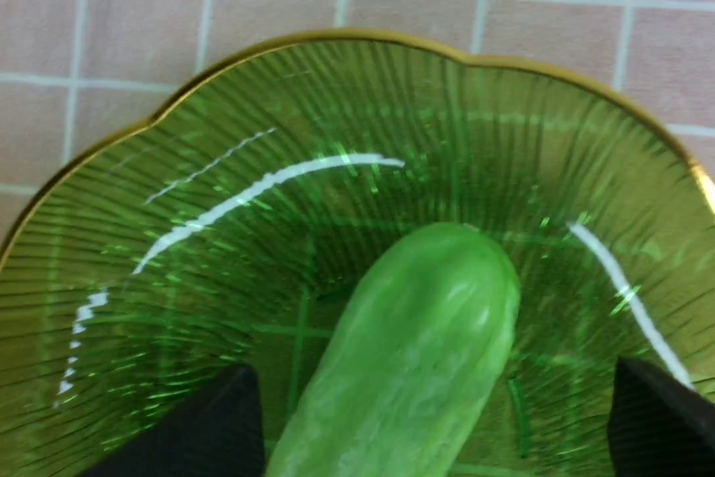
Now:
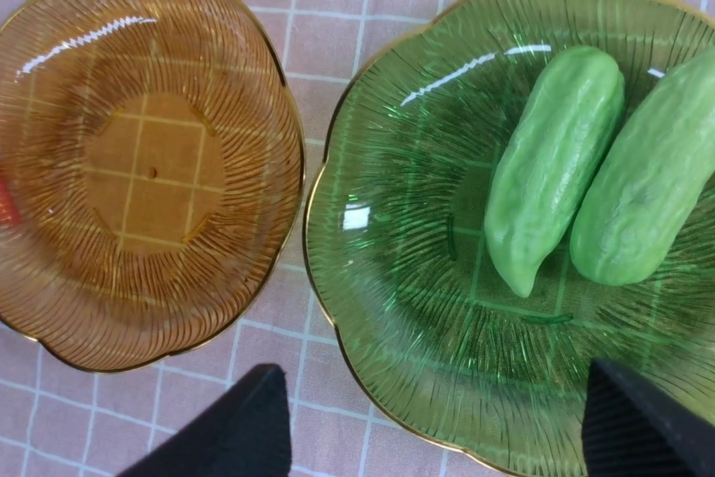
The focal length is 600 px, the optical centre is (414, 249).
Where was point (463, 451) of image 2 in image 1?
out of view
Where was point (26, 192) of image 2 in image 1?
out of view
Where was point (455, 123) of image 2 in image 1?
[231, 266]
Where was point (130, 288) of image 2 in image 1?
out of view
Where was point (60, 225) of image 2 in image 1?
out of view
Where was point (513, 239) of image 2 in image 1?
out of view
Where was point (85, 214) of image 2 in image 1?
out of view
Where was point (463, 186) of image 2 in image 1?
[256, 365]
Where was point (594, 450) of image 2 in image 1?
on the gripper
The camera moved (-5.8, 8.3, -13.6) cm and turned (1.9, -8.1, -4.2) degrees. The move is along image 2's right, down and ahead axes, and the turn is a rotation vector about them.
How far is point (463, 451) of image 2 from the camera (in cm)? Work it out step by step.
Same point in image 1: out of view, so can't triangulate
Depth ≈ 31.3 cm
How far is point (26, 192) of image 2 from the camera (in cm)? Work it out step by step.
Same point in image 1: out of view, so can't triangulate
Depth ≈ 42.0 cm
